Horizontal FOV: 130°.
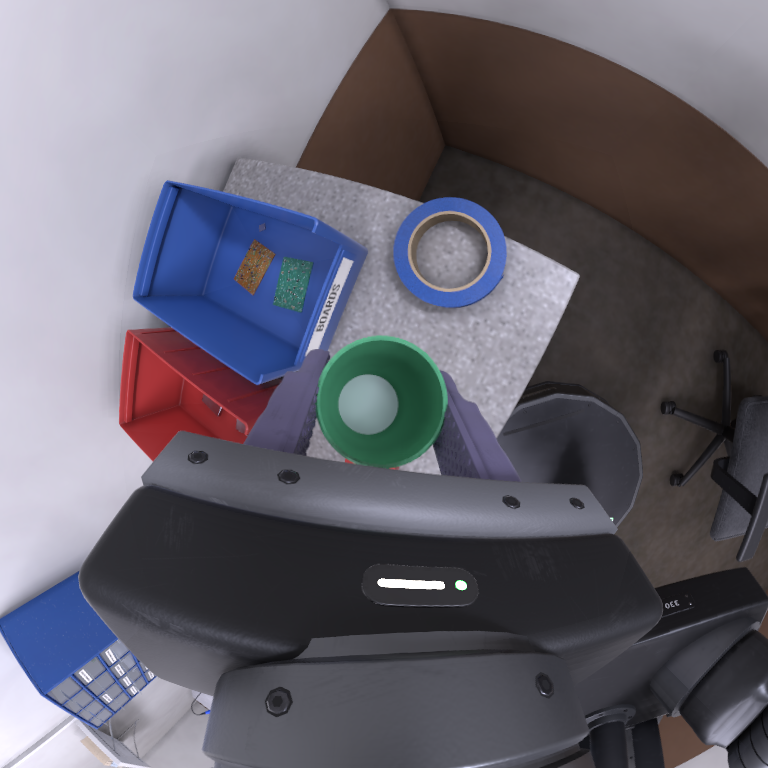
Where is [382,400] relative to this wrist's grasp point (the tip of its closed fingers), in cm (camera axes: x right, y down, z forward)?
(0.3, 1.3, 4.0)

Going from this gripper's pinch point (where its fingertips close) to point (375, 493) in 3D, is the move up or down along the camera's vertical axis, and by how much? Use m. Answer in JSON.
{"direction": "down", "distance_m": 0.025}

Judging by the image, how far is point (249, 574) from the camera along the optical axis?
4.2cm

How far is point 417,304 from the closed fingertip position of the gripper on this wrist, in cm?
18.8

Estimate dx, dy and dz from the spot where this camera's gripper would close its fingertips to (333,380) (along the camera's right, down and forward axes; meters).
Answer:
(-0.022, 0.000, -0.018)

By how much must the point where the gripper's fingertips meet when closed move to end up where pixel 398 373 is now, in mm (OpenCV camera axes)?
(12, -4, 7)

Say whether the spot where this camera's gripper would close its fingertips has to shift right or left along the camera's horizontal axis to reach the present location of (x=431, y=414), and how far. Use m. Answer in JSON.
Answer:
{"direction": "right", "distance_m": 0.026}

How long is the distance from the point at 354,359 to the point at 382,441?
53 millimetres

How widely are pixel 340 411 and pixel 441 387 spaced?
0.095 m

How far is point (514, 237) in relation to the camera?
103.9cm

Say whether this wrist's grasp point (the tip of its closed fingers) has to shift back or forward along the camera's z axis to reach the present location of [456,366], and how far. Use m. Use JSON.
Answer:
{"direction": "forward", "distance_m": 0.163}

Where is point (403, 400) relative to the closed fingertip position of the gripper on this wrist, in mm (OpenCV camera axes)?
(16, 13, 26)

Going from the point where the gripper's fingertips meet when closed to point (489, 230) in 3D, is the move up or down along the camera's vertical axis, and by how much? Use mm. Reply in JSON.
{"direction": "up", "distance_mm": 144}

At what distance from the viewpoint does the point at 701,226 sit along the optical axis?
567mm

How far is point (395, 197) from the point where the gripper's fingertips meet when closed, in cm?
25.2

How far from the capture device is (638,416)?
1000 mm

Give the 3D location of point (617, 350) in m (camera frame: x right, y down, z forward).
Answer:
(0.825, -0.118, 0.992)

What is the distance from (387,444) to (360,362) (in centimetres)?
4.7

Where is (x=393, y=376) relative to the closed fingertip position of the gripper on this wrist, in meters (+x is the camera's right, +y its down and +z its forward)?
(0.009, -0.002, 0.020)

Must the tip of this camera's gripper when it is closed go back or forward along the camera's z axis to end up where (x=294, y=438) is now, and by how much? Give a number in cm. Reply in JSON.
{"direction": "back", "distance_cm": 8.7}
